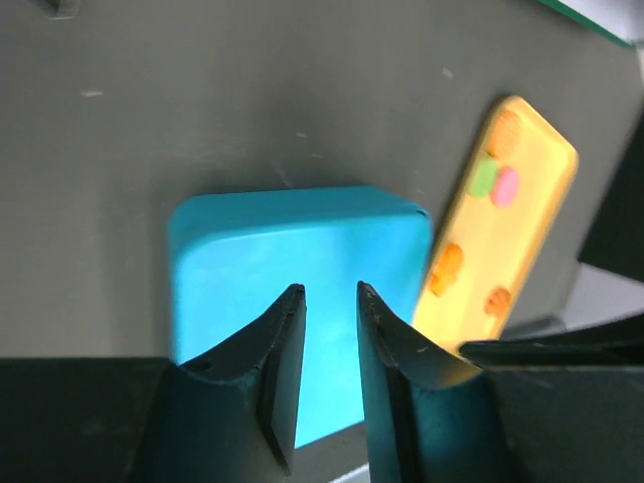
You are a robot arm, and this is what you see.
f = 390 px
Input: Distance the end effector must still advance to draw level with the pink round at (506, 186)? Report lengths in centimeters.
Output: 25.7
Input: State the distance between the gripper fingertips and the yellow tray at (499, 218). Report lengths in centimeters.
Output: 39.0
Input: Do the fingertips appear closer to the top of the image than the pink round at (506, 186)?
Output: no
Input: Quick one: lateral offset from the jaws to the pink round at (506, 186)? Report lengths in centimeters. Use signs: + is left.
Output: -20.2
